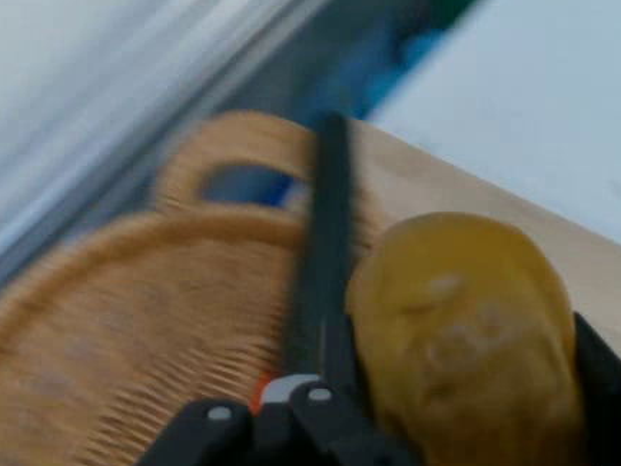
distance camera the potato at (468, 348)
(in mm)
=> The potato at (468, 348) sits about 145mm away.
What is the distance between the camera and the spot at (6, 122)? (in mm)
=> 593mm, roughly.
camera to the spot at (318, 13) longer than camera to the spot at (66, 182)?
=> Yes
Which object lies further away from the lens, the spot at (233, 440) or the spot at (485, 275)?
=> Looks like the spot at (485, 275).
Tell me how far into the scene the spot at (351, 90) sits, measured from the camera. (in mm)
=> The depth is 842mm.
Please verify whether the lens is less than 300mm from the spot at (510, 410).
=> Yes
what is distance between the potato at (468, 348) and the spot at (351, 90)
(in mm)
=> ~715mm
What distance is there between the spot at (233, 440) and the spot at (6, 122)? (in mm)
=> It comes to 519mm.
